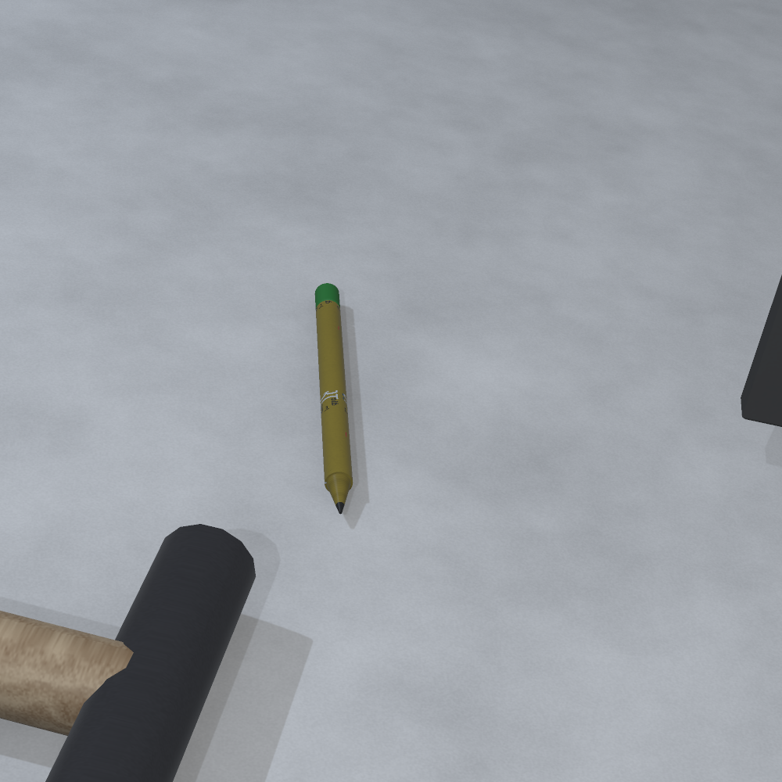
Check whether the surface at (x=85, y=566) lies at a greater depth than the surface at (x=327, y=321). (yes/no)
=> No
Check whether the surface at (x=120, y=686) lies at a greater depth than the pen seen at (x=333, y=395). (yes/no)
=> No
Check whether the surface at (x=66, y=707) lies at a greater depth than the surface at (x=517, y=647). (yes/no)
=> No
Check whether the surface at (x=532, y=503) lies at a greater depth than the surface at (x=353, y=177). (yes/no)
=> No
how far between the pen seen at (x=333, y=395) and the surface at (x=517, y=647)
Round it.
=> Roughly 11 cm
